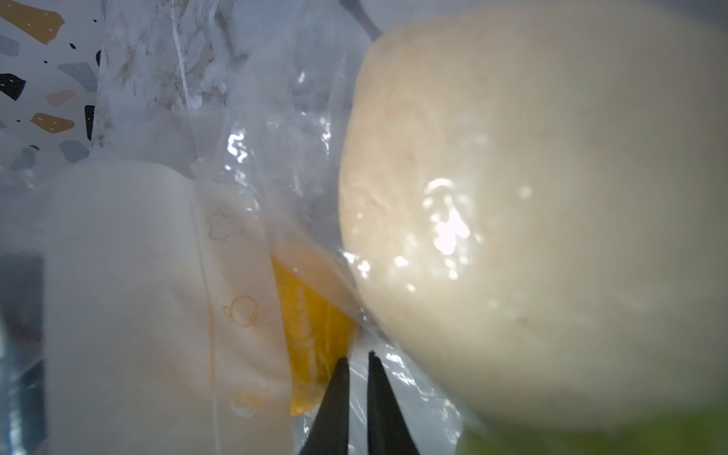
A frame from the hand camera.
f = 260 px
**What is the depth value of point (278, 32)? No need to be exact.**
~15cm.

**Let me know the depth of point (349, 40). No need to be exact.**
~13cm.

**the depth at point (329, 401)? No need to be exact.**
~7cm.

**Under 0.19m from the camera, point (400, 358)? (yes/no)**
Yes.

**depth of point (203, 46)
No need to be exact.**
~20cm.

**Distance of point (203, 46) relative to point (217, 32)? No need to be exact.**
~2cm.

